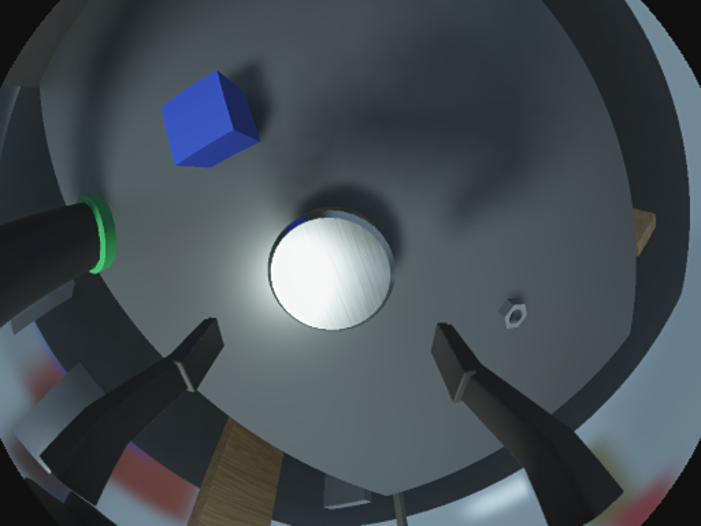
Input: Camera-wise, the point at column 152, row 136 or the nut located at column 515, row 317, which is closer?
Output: Should be the point at column 152, row 136.
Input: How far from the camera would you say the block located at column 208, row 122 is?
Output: Depth: 110 millimeters.
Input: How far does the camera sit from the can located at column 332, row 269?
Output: I'd estimate 152 millimeters.
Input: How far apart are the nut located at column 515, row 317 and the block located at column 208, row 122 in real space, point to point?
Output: The distance is about 298 millimeters.
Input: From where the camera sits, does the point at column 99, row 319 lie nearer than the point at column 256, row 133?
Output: No
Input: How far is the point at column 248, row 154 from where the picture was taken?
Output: Roughly 160 millimeters.
